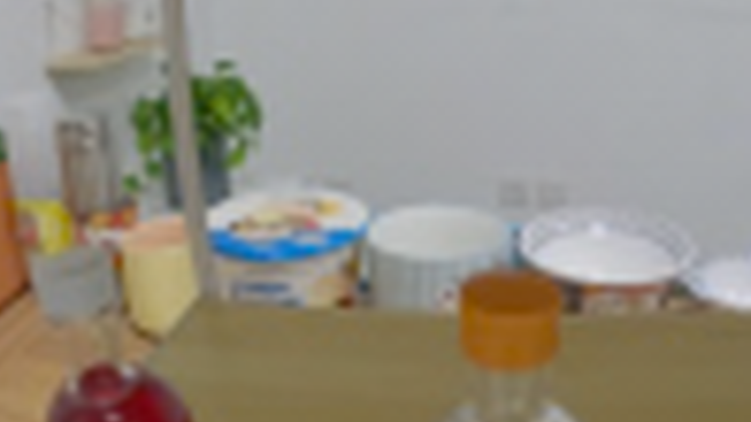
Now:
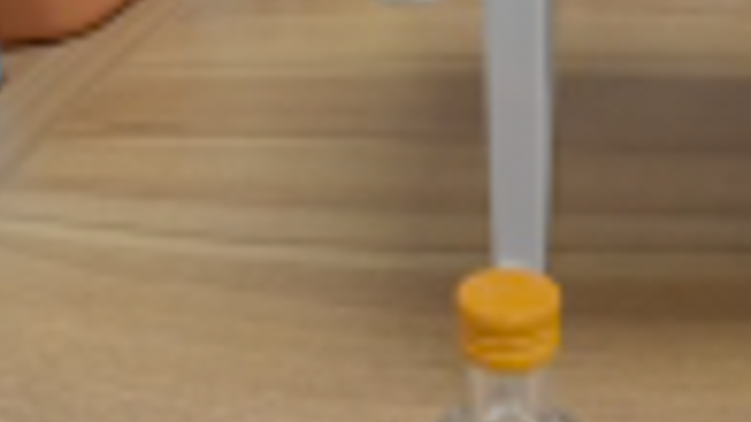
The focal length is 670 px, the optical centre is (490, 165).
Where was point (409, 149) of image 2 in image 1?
out of view
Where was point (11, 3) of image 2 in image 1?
out of view
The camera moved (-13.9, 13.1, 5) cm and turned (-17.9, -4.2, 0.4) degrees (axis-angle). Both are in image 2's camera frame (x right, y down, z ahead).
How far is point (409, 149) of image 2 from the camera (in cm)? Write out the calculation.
In image 1: out of view, so can't triangulate
Estimated depth ≈ 33.0 cm
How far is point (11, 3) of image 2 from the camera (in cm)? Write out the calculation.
In image 1: out of view, so can't triangulate
Estimated depth ≈ 46.2 cm
